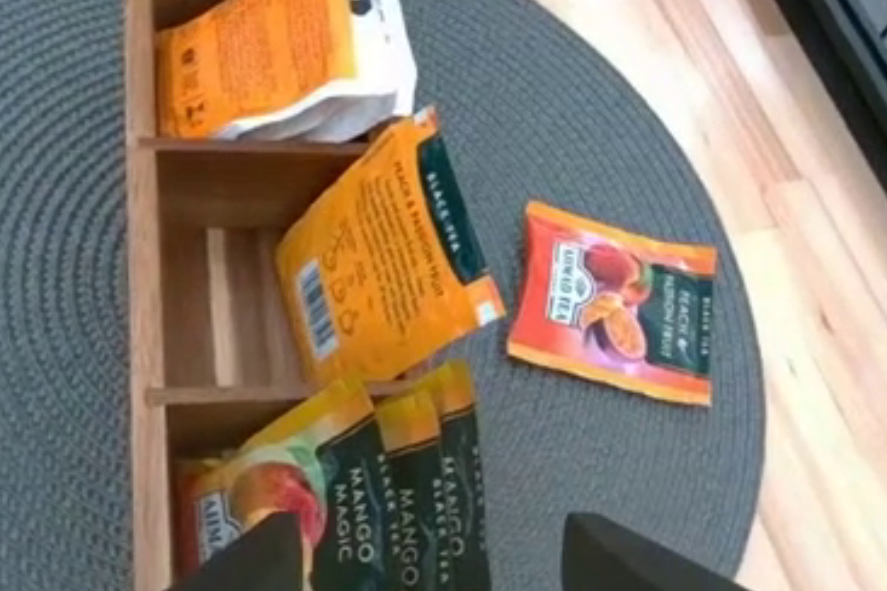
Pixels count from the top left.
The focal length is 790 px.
If I drag the yellow tea sachet located at (x=381, y=265) straight toward the large orange sachet located at (x=611, y=323), which way does it move in the image, right or left?
Answer:
right
If a cloth were dragged sideways across the view toward the left, which would be the final one it met, the yellow tea sachet located at (x=381, y=265) or the large orange sachet located at (x=611, y=323)?
Answer:
the yellow tea sachet
